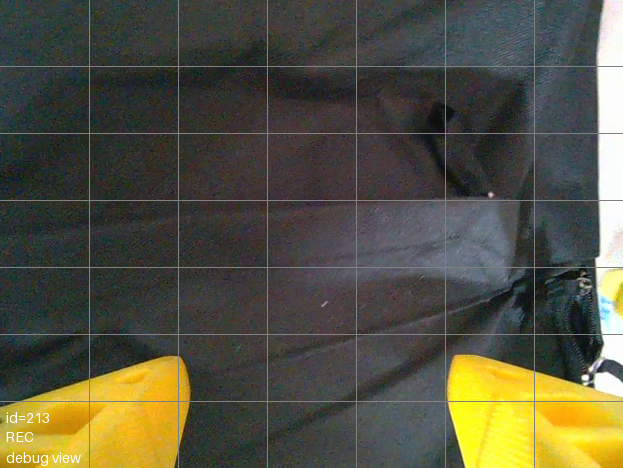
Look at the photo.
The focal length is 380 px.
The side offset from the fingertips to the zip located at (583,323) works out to 0.156 meters to the right.
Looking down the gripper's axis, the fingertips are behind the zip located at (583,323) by 0.109 meters.
